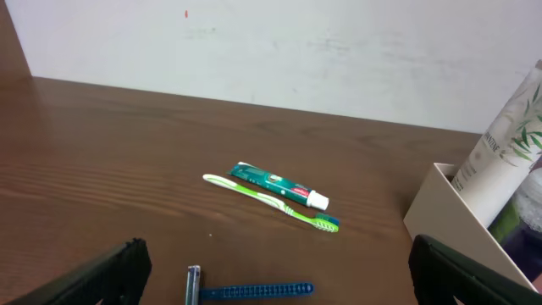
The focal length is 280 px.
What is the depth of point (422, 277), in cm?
8.7
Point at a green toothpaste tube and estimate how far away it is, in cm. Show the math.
Pixel: (284, 187)
Edge pixels: (234, 166), (327, 205)
Size in pixels = sqrt((327 - 234)**2 + (205 - 166)**2) = 101 px
Actual size ~ 14.0 cm
Depth = focal length * actual size / size in pixels = 280 * 14.0 / 101 = 38.8 cm
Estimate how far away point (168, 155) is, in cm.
41.4
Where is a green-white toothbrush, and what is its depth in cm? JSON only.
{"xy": [324, 223], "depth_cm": 32.3}
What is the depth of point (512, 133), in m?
0.221
